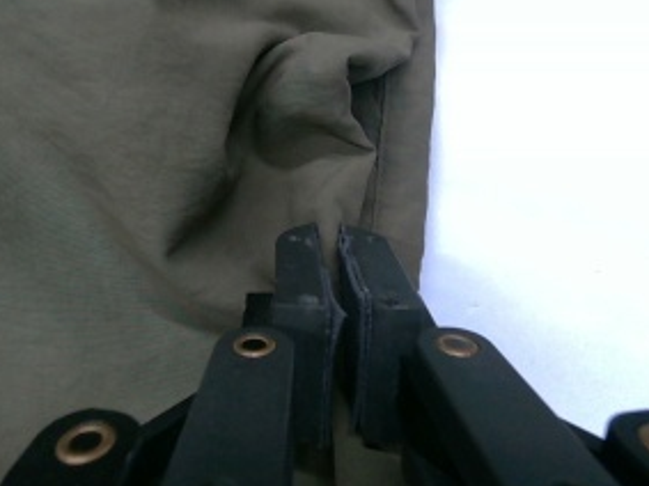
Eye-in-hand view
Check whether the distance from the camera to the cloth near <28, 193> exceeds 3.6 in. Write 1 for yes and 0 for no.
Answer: 1
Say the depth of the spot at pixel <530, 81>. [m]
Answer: Roughly 0.154 m.
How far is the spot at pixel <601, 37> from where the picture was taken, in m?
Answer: Roughly 0.162 m.
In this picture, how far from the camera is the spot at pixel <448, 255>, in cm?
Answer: Roughly 13.4 cm.
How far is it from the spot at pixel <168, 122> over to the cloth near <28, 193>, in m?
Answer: Roughly 0.040 m.
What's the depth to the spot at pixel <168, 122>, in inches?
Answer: Roughly 4.9 in.
